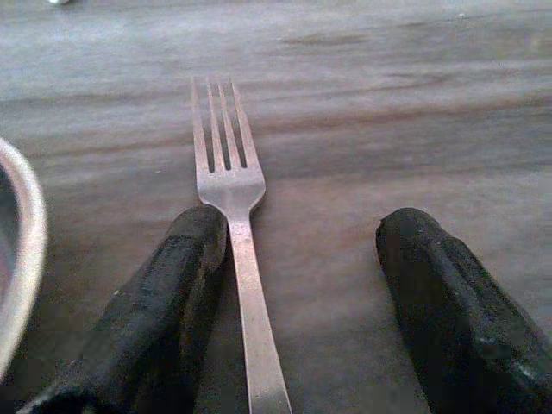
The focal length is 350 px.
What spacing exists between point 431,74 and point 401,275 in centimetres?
11.7

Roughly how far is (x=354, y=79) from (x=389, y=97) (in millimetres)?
20

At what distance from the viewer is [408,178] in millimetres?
121

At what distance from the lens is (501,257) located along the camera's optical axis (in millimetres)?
99

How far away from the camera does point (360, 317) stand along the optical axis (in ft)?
0.29

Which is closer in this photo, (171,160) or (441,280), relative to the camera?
(441,280)

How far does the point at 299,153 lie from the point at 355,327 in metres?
0.07

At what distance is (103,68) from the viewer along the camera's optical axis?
0.17 meters

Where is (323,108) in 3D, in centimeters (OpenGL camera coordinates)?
(2.1, 4.0, -14.8)

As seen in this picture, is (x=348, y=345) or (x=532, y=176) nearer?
(x=348, y=345)

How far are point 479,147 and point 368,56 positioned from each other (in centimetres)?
7.6

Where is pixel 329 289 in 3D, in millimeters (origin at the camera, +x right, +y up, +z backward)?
(15, -23, -94)

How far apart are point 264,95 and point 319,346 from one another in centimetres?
10.9

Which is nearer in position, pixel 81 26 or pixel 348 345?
pixel 348 345

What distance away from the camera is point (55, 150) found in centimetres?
13.1

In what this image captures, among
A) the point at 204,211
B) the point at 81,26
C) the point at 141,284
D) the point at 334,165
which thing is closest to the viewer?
the point at 141,284

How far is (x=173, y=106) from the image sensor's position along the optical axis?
14.8 cm

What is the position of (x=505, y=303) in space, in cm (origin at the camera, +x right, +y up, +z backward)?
(4.1, -1.8, -6.2)

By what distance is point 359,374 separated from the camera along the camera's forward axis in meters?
0.08

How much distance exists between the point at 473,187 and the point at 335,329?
7.2 cm

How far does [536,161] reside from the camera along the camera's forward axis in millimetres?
126

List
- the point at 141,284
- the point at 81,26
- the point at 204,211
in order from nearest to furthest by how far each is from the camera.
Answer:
the point at 141,284 < the point at 204,211 < the point at 81,26

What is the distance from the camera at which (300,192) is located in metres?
0.12
